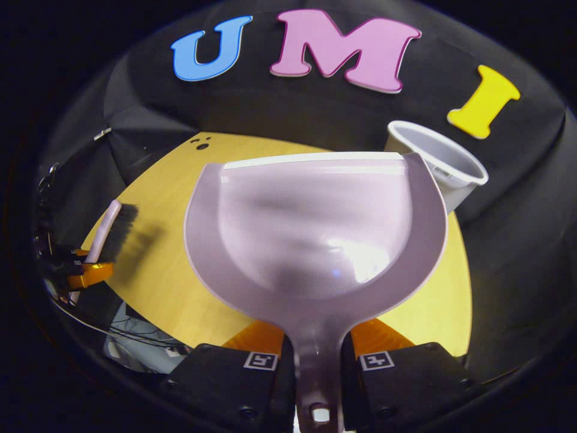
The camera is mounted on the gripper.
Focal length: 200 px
How far does the spot at pixel column 357, row 306 lie from the point of view of this shot? Roughly is fine. Tell me briefly. -> Depth: 11 cm.
What distance separates the spot at pixel column 389, row 249 from the camera? Roughly is fine. Tell me briefly. -> Maybe 13 cm.
i need the depth for the spot at pixel column 332, row 94
Roughly is fine. Tell me briefly. -> Estimated at 44 cm.
I'd like the distance from the camera to the spot at pixel column 234, row 270. Roughly is fine. Tell me briefly. -> The camera is 13 cm from the spot at pixel column 234, row 270.
